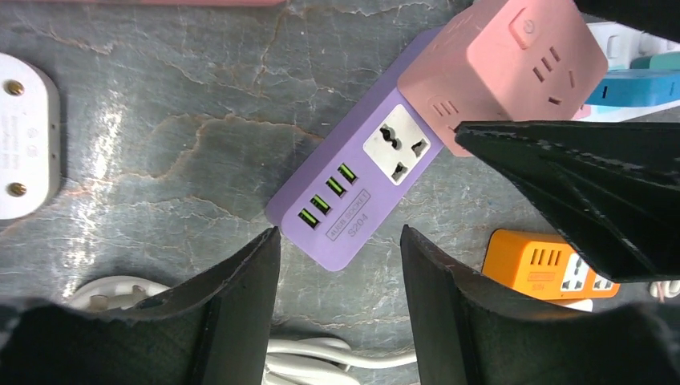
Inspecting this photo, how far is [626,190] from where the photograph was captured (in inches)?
4.15

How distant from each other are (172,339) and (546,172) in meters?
0.124

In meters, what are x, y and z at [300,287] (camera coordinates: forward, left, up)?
(0.219, 0.029, -0.059)

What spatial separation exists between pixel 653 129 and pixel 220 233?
0.185 metres

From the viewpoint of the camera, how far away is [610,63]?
26.3 centimetres

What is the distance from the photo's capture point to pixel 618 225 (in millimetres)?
110

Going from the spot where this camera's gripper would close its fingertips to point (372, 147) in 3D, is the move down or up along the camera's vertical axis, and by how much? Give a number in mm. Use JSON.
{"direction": "up", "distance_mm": 43}

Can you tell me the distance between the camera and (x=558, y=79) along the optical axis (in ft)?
0.486

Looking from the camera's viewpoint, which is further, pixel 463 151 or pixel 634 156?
pixel 463 151

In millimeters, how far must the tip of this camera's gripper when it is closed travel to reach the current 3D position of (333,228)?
38

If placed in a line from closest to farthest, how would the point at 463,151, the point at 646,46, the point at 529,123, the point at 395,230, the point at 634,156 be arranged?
the point at 634,156 < the point at 529,123 < the point at 463,151 < the point at 395,230 < the point at 646,46

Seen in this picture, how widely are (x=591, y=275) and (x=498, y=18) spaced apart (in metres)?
0.273

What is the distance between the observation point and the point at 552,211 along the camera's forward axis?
13.4 centimetres

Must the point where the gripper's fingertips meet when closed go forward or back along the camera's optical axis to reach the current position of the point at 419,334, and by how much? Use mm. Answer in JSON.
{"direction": "back", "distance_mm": 40}

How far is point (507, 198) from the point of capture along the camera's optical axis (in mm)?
285

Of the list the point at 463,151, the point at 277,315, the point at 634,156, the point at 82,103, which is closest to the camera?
the point at 634,156

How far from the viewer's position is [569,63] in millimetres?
150

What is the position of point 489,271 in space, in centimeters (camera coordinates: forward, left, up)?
(28.1, -11.7, -6.3)

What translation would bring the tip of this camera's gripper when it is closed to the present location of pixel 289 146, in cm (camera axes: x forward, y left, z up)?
(5.0, 3.0, 4.6)

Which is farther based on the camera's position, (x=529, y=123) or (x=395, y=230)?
(x=395, y=230)

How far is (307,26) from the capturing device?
191mm

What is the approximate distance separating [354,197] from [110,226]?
0.122 metres

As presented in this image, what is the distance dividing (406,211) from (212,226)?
127 millimetres

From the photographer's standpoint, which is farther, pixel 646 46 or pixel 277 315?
pixel 646 46

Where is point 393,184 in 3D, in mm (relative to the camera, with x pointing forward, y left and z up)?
(198, -27, 5)

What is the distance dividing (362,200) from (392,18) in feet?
0.376

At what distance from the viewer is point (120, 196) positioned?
0.168 metres
